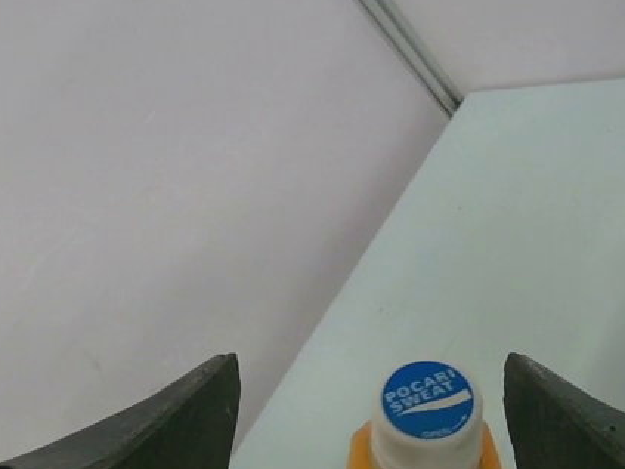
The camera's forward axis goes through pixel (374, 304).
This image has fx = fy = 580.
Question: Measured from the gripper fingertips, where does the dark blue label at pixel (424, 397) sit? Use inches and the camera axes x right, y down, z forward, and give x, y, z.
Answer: [0.6, 0.4, 0.6]

